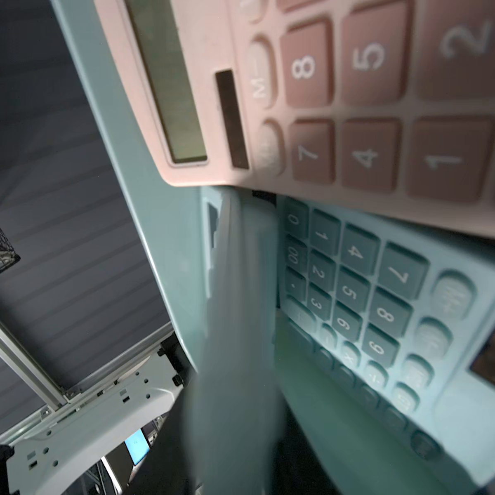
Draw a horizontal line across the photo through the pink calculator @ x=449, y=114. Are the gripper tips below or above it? below
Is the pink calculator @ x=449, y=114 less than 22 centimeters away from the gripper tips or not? yes
